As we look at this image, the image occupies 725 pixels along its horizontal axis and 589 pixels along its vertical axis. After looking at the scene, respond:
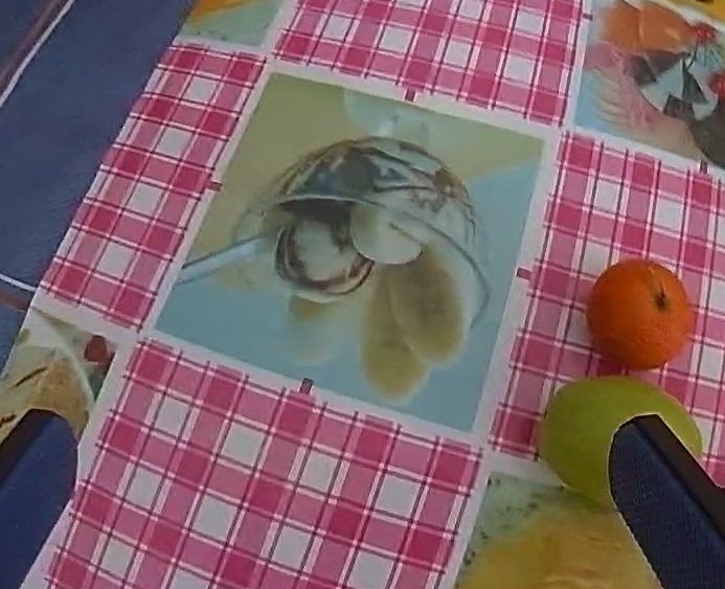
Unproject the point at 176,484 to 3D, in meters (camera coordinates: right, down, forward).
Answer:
(-0.060, 0.063, 0.198)

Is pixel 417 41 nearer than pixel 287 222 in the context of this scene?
No

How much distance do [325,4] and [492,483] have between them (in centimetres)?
20.5

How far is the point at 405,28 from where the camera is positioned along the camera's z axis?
253 mm

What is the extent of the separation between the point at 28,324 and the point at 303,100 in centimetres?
13.8

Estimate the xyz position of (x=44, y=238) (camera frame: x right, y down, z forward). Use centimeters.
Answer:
(-12.4, -2.0, 22.9)

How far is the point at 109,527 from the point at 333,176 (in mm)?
148

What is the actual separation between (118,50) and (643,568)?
29.5 centimetres

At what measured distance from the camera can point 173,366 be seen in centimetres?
21.2

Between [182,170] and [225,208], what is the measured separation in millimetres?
26

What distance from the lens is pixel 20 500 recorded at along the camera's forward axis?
0.086 m

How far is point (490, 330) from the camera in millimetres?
214

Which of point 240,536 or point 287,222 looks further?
point 287,222

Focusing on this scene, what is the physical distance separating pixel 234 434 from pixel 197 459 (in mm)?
15

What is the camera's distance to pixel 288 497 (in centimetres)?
19.7

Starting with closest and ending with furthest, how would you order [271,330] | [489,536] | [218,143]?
[489,536] < [271,330] < [218,143]

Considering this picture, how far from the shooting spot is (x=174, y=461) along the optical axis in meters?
0.201

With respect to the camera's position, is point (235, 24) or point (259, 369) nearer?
point (259, 369)

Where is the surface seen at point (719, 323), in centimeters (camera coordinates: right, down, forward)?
(13.1, 1.4, 21.1)

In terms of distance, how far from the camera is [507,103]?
0.241m

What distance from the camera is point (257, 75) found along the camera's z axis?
0.249 metres

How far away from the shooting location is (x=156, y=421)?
206 mm

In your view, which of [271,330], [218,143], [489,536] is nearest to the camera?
[489,536]
